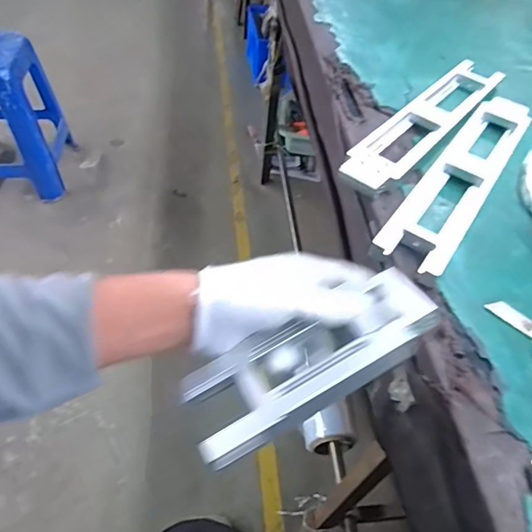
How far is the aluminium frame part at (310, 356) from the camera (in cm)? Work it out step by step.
Opposite edges: (198, 448), (438, 307)
Real size ≈ 20.5 cm
Size in the image = sqrt((438 - 198)^2 + (448 - 307)^2) = 278 px
Focal length ≈ 450 px
Distance from the camera = focal length * real size / size in the image = 450 * 20.5 / 278 = 33.2 cm
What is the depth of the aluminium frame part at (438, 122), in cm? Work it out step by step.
Opposite edges: (355, 186), (499, 71)
Real size ≈ 26.7 cm
Size in the image = sqrt((499 - 355)^2 + (186 - 71)^2) = 184 px
Distance from the camera = focal length * real size / size in the image = 450 * 26.7 / 184 = 65.3 cm
